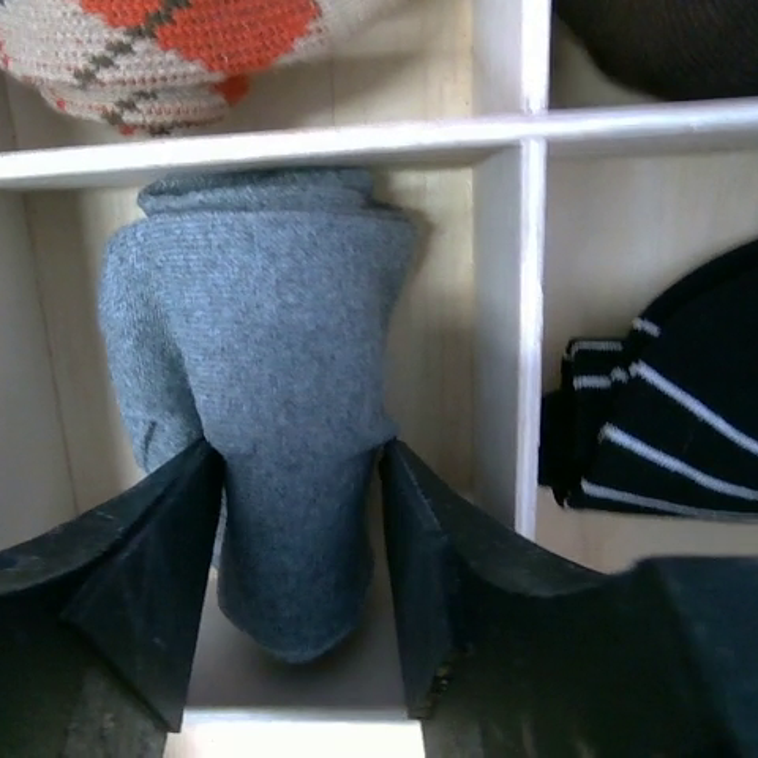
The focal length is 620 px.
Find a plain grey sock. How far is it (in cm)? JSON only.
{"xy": [264, 363], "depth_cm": 11.8}
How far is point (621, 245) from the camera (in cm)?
13.8
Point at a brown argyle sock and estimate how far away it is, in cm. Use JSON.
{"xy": [153, 48], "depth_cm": 9.6}
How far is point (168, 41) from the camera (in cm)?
9.5
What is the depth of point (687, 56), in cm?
10.3
